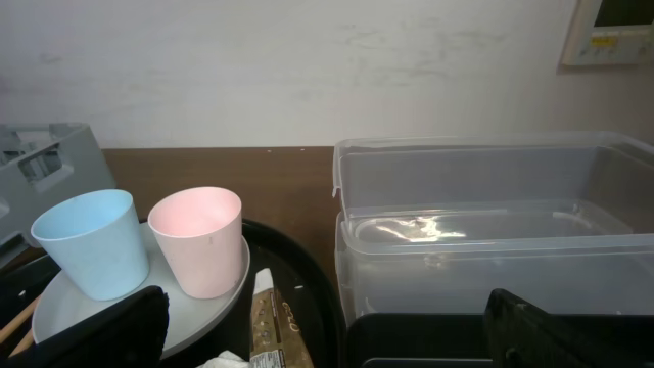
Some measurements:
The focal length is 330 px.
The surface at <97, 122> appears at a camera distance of six hundred forty-six millimetres.
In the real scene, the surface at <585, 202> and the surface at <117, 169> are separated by seven hundred seven millimetres, point to point.
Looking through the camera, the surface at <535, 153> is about three hundred seventy-seven millimetres away.
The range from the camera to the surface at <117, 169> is five hundred eighty-four millimetres.
